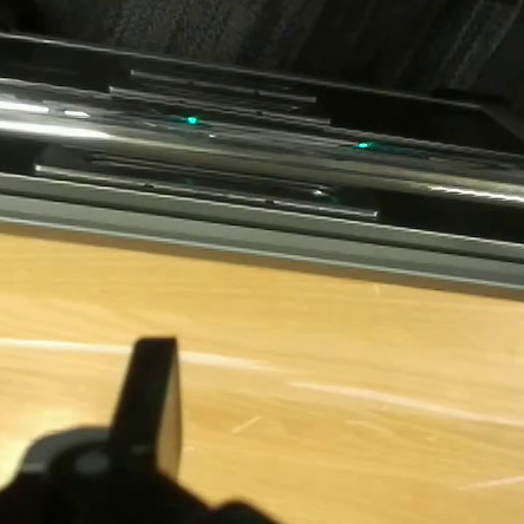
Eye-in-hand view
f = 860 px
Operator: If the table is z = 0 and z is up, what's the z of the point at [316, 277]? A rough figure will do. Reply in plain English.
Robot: Its height is 0 centimeters.
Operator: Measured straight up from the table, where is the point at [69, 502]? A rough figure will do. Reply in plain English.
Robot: Its height is 33 centimeters.
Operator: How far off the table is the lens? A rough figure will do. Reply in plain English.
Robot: It's 42 centimeters up.
